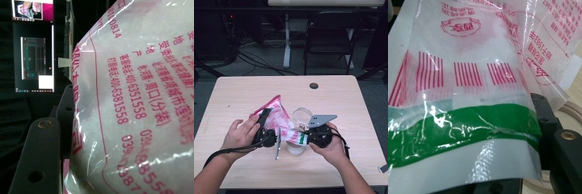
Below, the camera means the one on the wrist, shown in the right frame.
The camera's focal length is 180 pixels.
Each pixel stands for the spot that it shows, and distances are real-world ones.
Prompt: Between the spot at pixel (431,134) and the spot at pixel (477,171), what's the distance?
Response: 2.0 cm.

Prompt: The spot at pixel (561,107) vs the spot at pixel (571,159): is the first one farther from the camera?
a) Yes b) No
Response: a

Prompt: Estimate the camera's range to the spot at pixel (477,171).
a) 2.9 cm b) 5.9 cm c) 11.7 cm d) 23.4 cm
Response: b

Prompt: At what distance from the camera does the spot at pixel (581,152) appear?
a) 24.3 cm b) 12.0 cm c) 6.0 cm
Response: c

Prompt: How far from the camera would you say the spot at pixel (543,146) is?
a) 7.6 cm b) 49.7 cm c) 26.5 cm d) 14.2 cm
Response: a

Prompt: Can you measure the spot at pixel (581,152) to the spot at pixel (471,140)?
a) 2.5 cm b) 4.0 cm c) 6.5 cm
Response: b

